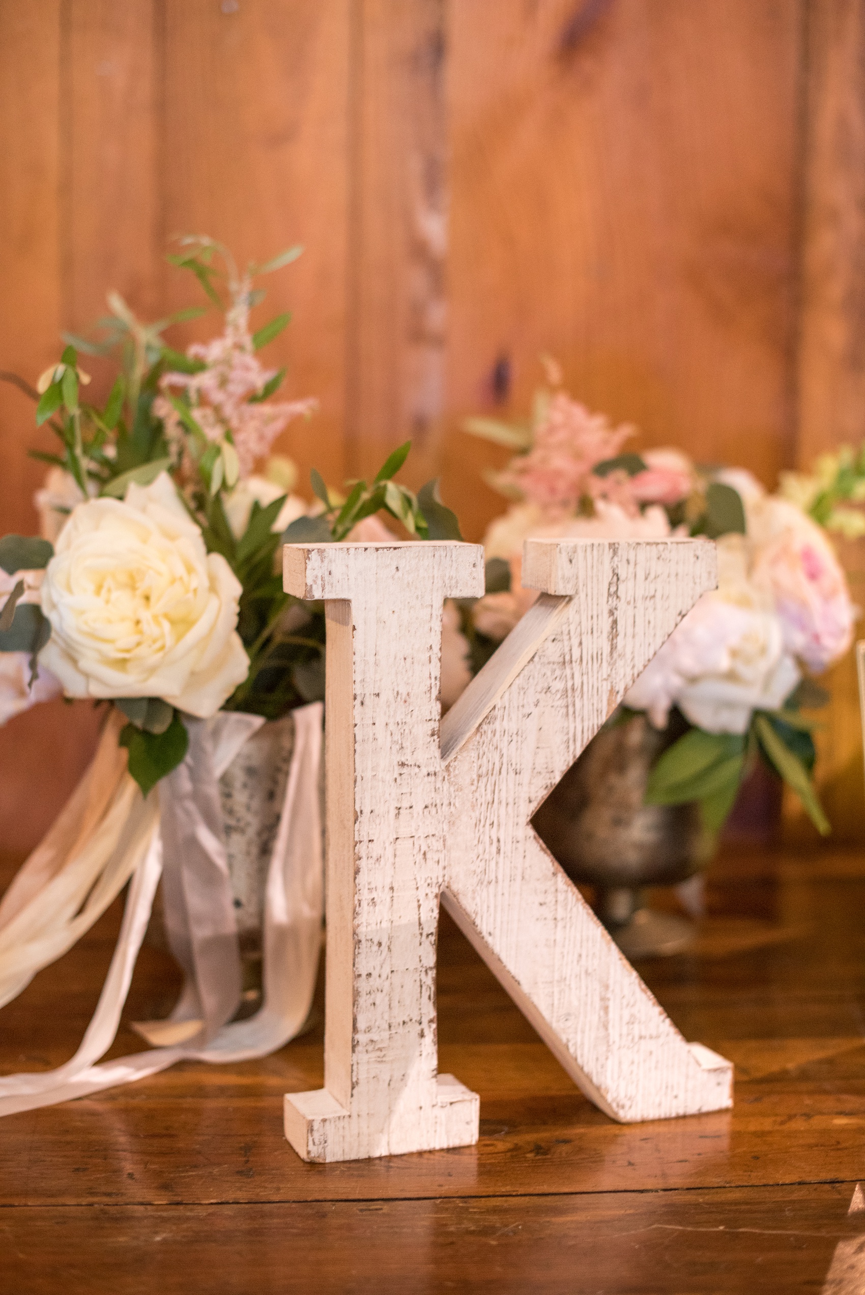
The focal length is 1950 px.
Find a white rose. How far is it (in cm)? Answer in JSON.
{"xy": [142, 605], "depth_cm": 86.5}
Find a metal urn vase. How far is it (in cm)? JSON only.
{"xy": [624, 836], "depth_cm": 101.2}
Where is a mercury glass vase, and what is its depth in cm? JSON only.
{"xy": [248, 842], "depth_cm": 94.4}
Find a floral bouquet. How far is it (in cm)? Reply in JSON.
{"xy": [729, 626], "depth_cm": 98.0}
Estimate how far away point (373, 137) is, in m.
1.183
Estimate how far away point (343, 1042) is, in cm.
82.4
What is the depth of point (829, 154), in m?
1.212
